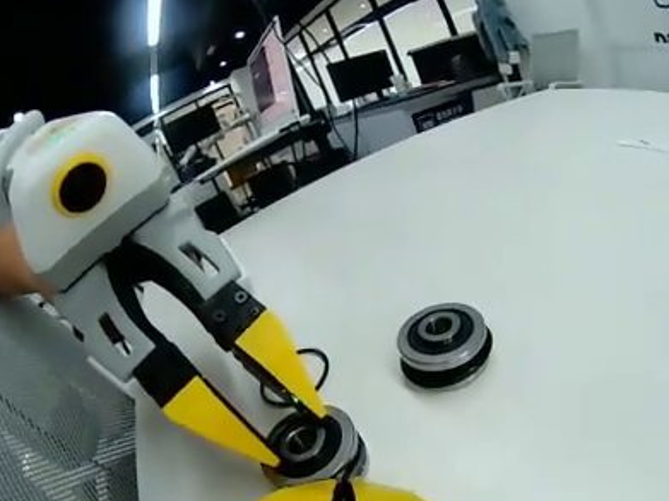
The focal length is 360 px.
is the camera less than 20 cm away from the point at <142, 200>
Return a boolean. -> true
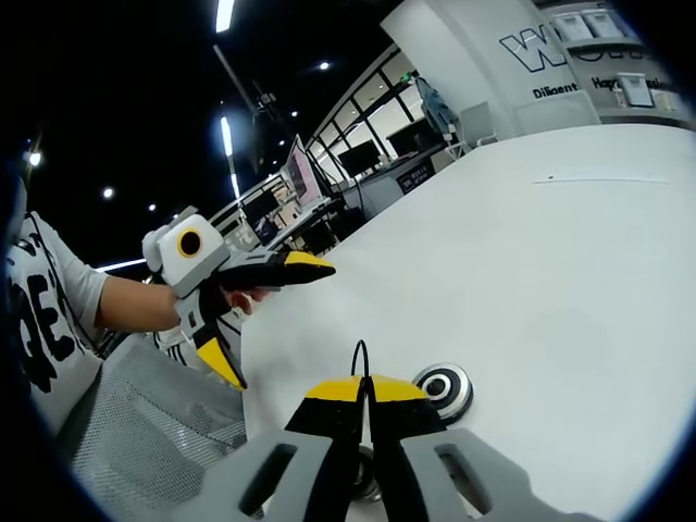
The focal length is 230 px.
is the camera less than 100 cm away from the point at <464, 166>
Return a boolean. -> true
